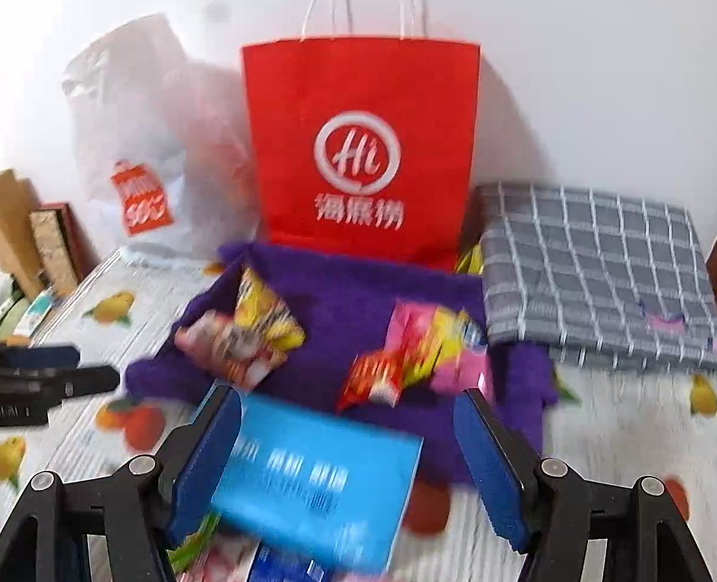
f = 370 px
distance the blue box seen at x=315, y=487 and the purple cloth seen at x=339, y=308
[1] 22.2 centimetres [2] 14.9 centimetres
[1] 22.2 centimetres
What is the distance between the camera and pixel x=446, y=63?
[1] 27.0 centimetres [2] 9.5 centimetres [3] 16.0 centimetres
[1] 27.0 centimetres
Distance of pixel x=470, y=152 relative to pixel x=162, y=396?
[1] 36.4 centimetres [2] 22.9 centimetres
[1] 36.4 centimetres
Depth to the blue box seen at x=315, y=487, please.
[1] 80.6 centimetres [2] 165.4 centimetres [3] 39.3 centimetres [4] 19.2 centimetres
[4] 19.2 centimetres
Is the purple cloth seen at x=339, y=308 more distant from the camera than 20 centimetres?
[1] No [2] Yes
[2] Yes
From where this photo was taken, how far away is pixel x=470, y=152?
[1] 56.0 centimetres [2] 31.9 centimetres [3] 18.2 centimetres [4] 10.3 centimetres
[2] 31.9 centimetres
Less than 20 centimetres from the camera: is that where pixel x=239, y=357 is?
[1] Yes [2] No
[2] No
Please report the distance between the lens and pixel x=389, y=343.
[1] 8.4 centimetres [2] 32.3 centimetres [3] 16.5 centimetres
[2] 32.3 centimetres
